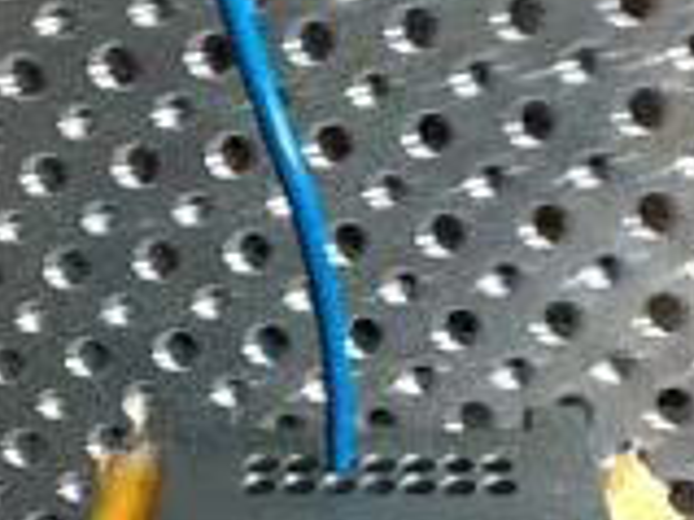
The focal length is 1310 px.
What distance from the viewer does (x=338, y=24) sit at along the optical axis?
0.251m

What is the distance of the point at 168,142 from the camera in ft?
0.864

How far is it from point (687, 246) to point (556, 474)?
0.426 ft

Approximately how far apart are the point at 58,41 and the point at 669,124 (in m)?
0.119

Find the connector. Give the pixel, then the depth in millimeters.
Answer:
(381, 513), 125 millimeters

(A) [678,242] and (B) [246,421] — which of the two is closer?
(A) [678,242]

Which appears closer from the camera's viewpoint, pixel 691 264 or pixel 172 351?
pixel 691 264

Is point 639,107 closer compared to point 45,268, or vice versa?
point 639,107

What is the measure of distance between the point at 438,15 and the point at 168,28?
53 millimetres

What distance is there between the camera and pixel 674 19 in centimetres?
23.9

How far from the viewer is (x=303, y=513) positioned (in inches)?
4.91

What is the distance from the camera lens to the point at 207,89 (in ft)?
0.849

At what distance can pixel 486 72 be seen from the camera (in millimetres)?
251

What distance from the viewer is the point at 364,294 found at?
266mm

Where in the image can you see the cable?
[272,128]

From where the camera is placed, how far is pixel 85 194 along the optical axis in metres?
0.270

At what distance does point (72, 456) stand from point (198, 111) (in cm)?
8.4

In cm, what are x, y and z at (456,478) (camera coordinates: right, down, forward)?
(1.1, 2.2, 13.0)

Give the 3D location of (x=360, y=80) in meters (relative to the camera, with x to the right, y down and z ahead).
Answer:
(0.003, -0.034, 0.254)
